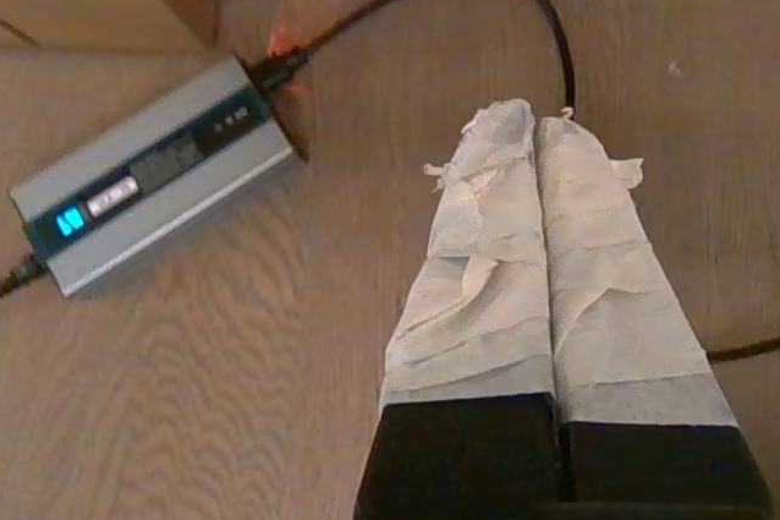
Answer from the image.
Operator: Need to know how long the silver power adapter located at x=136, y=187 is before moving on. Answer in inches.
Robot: 8.6 in
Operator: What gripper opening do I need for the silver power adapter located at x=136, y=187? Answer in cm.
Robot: 10.2 cm
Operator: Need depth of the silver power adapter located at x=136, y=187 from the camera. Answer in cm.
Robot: 63.1 cm
